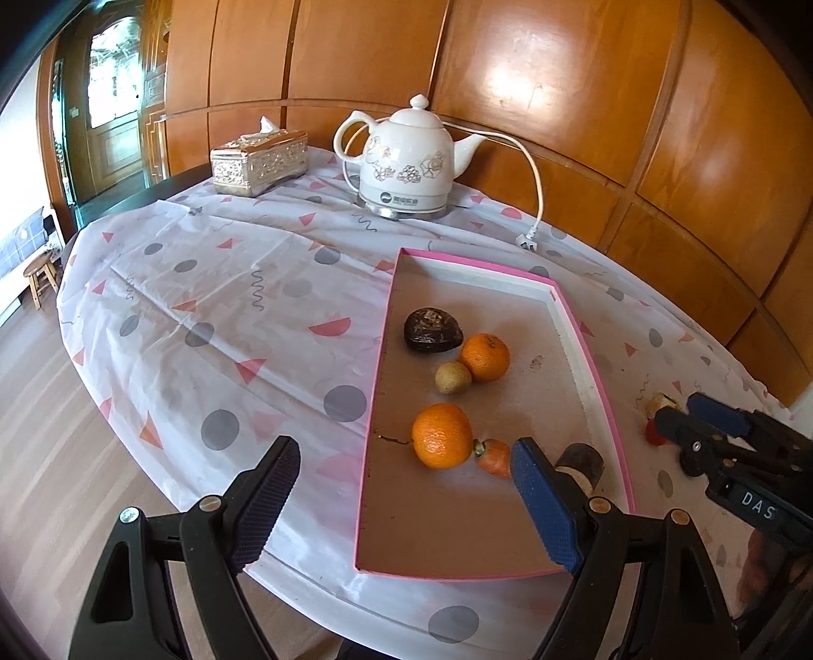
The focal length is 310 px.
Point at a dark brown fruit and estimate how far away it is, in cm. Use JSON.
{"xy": [430, 331], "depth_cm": 24.5}
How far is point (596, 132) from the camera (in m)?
0.336
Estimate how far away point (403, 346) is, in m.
0.260
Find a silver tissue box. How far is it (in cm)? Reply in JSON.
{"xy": [249, 163], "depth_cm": 40.6}
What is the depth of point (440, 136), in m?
0.370
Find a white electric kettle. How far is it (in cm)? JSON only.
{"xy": [410, 161], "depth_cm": 37.5}
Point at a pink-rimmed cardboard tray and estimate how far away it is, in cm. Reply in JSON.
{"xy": [461, 523], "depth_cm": 17.0}
